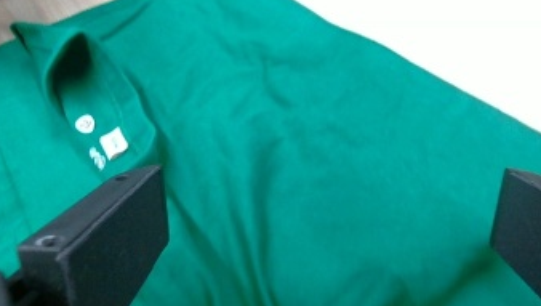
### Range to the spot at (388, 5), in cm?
24.9 cm

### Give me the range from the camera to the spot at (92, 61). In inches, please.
8.7 in

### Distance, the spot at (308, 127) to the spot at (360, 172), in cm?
3.9 cm

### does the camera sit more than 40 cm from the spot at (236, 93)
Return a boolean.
False

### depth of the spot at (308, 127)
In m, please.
0.185 m

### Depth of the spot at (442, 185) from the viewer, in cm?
15.3 cm

